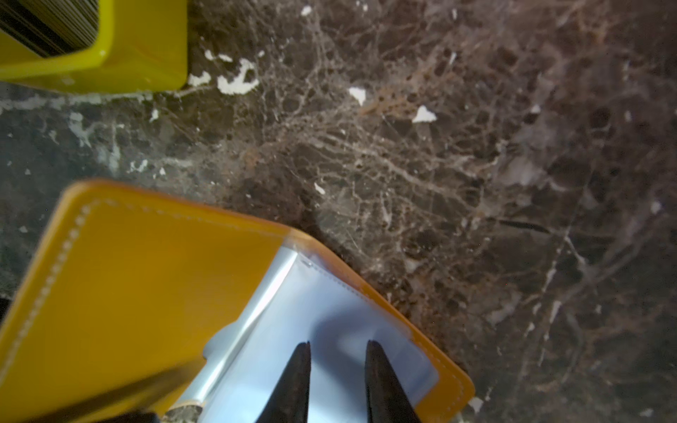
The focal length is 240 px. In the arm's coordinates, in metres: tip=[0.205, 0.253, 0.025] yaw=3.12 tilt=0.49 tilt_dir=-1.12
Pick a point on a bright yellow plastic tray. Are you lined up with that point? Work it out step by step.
Bright yellow plastic tray: at (135, 57)
Going straight down, the gripper lands at: (338, 344)
Error right in the image ≈ -0.069 m
Error up in the image ≈ 0.106 m
Image right, in the arm's axes = (cos(yaw), sin(yaw)) = (cos(3.12), sin(3.12)) = (-1.000, 0.022)
Image up, in the arm's axes = (-sin(yaw), cos(yaw)) = (-0.022, -1.000)
Move = error right × image right + error up × image up = -0.069 × (-1.000, 0.022) + 0.106 × (-0.022, -1.000) = (0.067, -0.108) m
New position = tip + move = (0.205, 0.253) + (0.067, -0.108) = (0.272, 0.145) m
Length of the move = √(0.067² + (-0.108)²) = 0.127 m
Lined up (within 0.02 m)? 0.127 ≥ 0.02, so no
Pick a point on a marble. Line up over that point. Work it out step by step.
Marble: at (499, 210)
Going straight down, the gripper lands at: (338, 344)
Error right in the image ≈ 0.063 m
Error up in the image ≈ 0.054 m
Image right, in the arm's axes = (cos(yaw), sin(yaw)) = (cos(3.12), sin(3.12)) = (-1.000, 0.022)
Image up, in the arm's axes = (-sin(yaw), cos(yaw)) = (-0.022, -1.000)
Move = error right × image right + error up × image up = 0.063 × (-1.000, 0.022) + 0.054 × (-0.022, -1.000) = (-0.064, -0.053) m
New position = tip + move = (0.205, 0.253) + (-0.064, -0.053) = (0.141, 0.200) m
Length of the move = √((-0.064)² + (-0.053)²) = 0.083 m
Lined up already (within 0.02 m)? 0.083 ≥ 0.02, so no
